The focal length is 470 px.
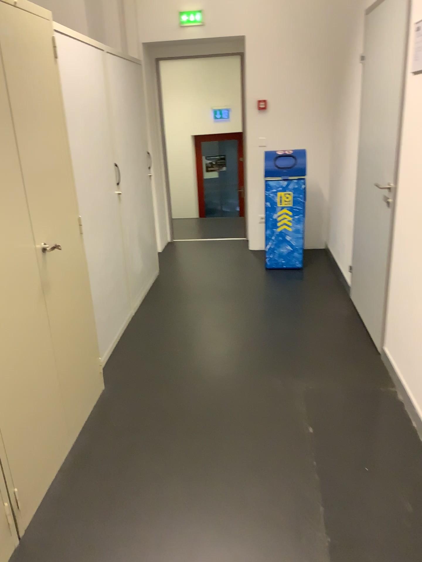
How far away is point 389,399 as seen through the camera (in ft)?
7.97

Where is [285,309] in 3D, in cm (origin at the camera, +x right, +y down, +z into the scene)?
(58, 27, 359)

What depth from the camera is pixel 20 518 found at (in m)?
1.69

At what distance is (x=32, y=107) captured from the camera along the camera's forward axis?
1.78m

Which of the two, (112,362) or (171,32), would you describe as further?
(171,32)

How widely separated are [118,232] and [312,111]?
2.56 meters

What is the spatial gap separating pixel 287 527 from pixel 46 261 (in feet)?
4.55

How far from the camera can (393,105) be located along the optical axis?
8.18 ft

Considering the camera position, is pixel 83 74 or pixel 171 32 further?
pixel 171 32

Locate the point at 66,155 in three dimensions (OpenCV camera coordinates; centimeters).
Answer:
(-65, -53, 209)

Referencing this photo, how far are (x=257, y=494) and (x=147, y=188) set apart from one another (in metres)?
3.02

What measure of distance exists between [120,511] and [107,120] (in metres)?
2.22

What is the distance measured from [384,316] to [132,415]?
1.57 meters

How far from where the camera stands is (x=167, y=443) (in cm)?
217

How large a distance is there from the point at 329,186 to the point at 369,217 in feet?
5.39

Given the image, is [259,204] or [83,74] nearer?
[83,74]

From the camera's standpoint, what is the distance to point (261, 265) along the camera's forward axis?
15.1ft

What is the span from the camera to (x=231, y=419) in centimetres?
233

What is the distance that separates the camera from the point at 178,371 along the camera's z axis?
9.12ft

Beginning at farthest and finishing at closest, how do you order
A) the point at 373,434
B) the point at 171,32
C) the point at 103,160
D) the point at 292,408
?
the point at 171,32
the point at 103,160
the point at 292,408
the point at 373,434

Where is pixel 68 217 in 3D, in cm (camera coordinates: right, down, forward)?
(-65, -26, 213)

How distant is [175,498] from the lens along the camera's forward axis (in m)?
1.86

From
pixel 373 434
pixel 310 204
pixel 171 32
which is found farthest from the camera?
pixel 310 204
